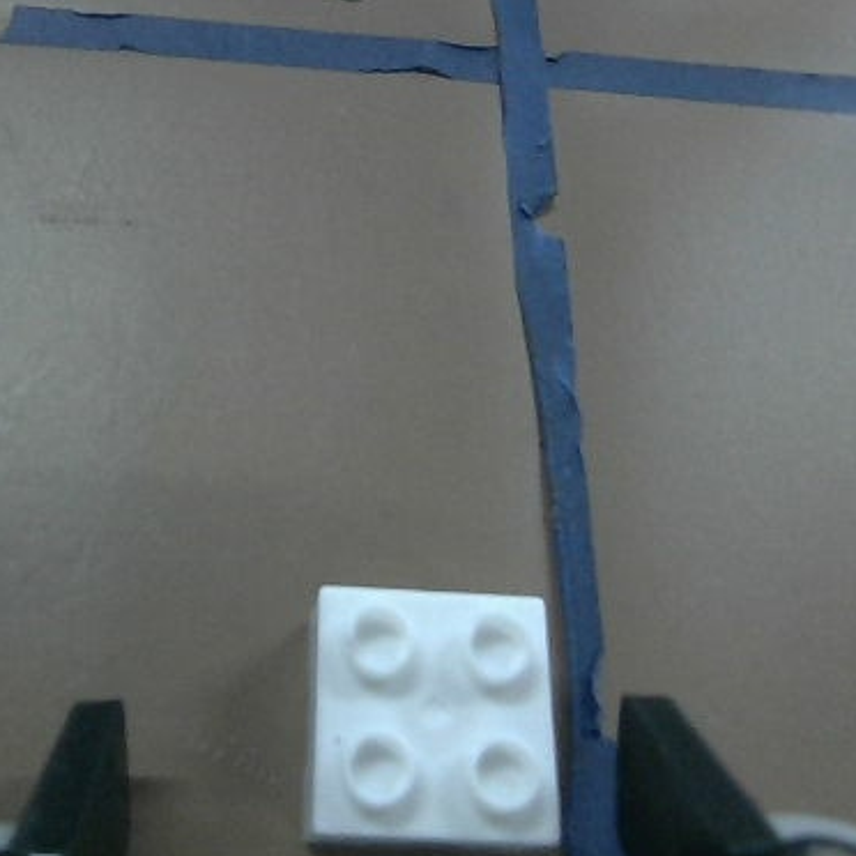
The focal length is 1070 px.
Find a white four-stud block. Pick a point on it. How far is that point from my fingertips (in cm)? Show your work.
Where the fingertips would meet: at (369, 749), depth ≈ 16.0 cm
White four-stud block: at (436, 739), depth ≈ 13.9 cm
Forward = object depth − fingertip depth = 13.9 − 16.0 = -2.1 cm
Right of the fingertips ≈ 0.7 cm
Down from the fingertips ≈ -0.9 cm
Straight-line distance = √(forward² + right² + down²) = √((-2.1)² + 0.7² + (-0.9)²) = 2.4 cm
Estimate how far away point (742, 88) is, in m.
0.223
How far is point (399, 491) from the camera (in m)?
0.177
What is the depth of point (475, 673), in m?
0.143
